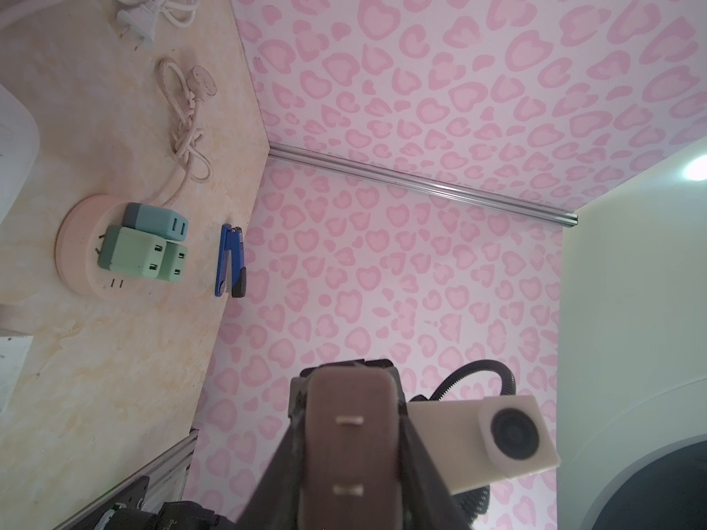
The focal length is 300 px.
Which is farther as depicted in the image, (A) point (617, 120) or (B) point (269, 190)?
(B) point (269, 190)

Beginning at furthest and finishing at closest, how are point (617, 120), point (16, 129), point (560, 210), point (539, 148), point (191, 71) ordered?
1. point (560, 210)
2. point (539, 148)
3. point (617, 120)
4. point (191, 71)
5. point (16, 129)

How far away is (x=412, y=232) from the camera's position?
89.1 centimetres

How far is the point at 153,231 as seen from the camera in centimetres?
30.1

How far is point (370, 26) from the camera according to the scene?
0.518 metres

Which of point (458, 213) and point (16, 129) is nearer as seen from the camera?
point (16, 129)

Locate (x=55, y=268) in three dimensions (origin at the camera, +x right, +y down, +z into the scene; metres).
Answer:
(-0.275, 0.003, 0.269)

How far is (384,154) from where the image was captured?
823mm

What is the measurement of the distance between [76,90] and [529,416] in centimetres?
41.5

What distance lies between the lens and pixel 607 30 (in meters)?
0.470

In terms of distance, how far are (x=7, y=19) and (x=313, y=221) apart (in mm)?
680

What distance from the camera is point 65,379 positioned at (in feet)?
0.992

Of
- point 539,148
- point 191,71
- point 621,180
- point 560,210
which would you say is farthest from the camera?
point 560,210

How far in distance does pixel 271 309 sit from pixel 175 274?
479mm

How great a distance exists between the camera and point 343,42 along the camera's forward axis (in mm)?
550

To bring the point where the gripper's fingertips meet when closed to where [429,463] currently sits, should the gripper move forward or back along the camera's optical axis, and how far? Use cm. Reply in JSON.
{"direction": "back", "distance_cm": 2.2}

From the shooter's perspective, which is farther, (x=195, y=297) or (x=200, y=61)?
(x=195, y=297)

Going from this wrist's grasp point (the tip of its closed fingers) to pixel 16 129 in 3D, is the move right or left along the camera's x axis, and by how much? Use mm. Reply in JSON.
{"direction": "left", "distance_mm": 219}

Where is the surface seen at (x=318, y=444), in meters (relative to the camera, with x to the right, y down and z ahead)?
(-0.010, 0.048, 0.085)

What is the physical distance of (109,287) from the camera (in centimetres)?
30.0

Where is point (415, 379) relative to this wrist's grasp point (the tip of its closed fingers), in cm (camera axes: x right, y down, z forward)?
(16.9, 23.8, 71.1)

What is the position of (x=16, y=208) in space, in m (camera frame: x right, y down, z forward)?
(-0.263, -0.041, 0.226)

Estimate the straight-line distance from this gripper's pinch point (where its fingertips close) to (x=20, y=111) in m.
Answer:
0.280

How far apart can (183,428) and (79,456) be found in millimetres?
300

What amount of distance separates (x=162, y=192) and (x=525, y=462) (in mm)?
469

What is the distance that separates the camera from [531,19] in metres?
0.470

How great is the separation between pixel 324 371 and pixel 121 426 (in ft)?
1.587
